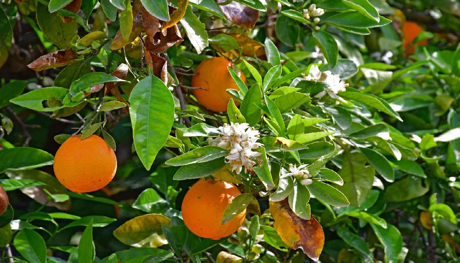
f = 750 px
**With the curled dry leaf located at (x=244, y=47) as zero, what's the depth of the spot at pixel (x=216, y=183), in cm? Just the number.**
-18.5

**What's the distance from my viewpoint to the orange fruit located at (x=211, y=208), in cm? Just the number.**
89.3

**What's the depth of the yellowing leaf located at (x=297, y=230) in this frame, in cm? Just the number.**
91.0

